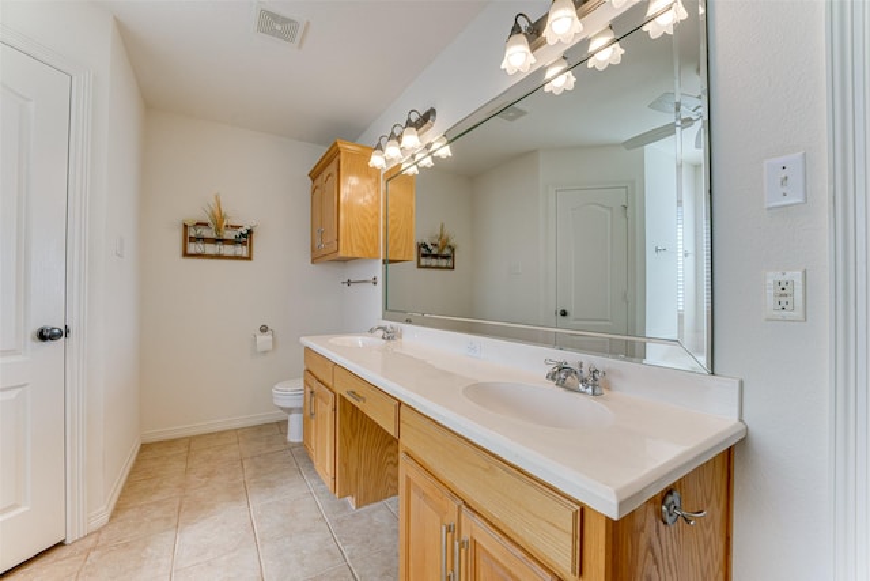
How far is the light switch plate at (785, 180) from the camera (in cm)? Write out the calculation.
Endpoints: (785, 155), (785, 206)
True span: about 10.9 cm
Span in the image = 206 - 155 = 51 px
Focal length: about 350 px
Distance from the camera = focal length * true span / span in the image = 350 * 10.9 / 51 = 74.8 cm
